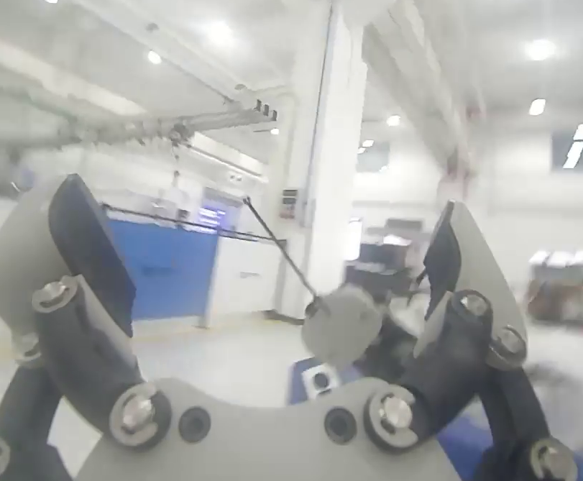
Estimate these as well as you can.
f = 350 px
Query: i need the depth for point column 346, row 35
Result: It's roughly 4.81 m from the lens.
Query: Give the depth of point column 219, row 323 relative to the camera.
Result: Maybe 4.29 m.
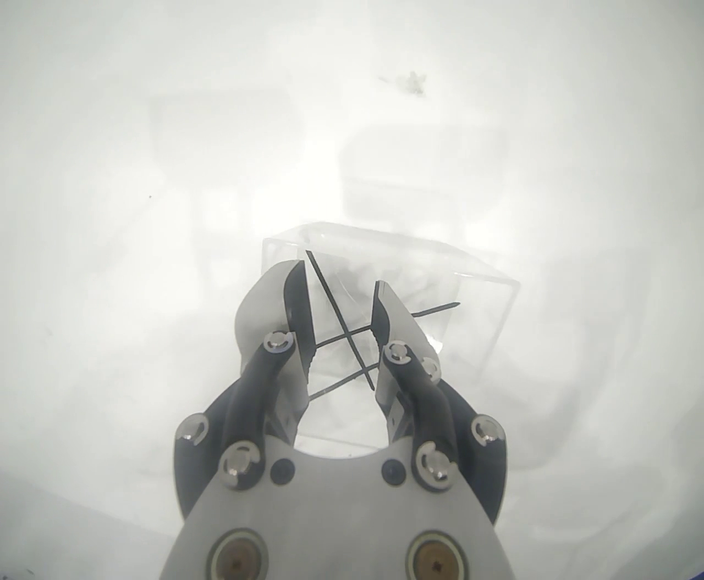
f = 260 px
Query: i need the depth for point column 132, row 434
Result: It's roughly 0.21 m from the lens.
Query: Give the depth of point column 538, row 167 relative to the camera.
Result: Maybe 0.12 m.
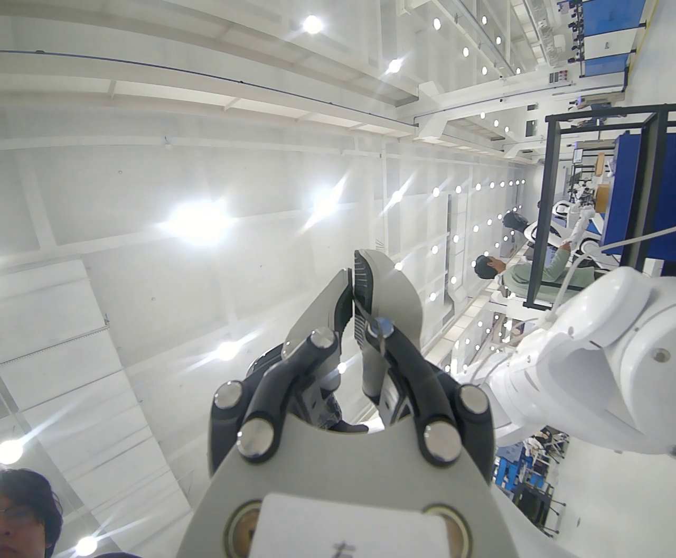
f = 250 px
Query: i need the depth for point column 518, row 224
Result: It's roughly 2.92 m from the lens.
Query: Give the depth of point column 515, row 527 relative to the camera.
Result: Maybe 0.34 m.
